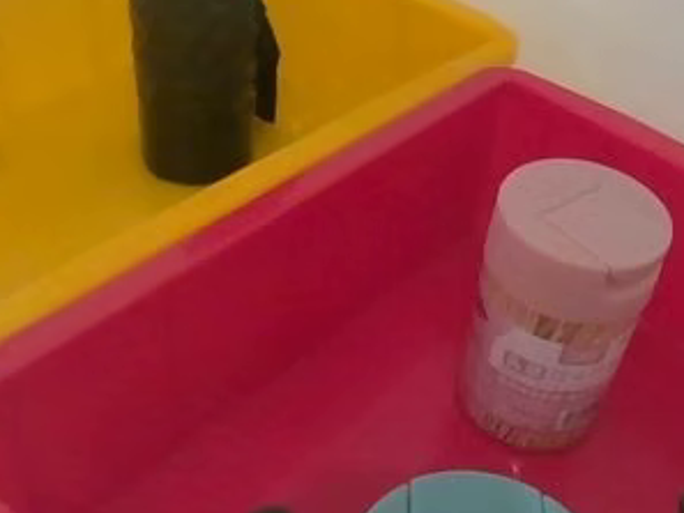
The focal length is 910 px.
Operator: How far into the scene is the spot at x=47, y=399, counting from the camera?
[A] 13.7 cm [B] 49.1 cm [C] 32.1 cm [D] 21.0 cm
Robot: [D]
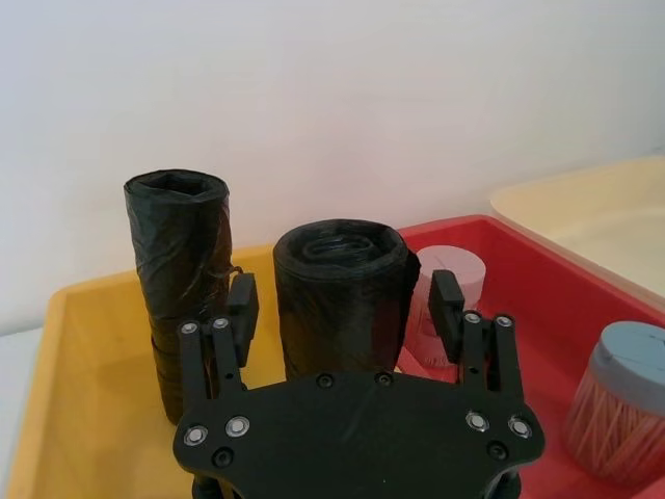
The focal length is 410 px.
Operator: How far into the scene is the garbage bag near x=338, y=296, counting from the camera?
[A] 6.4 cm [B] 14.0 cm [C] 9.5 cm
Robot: [B]
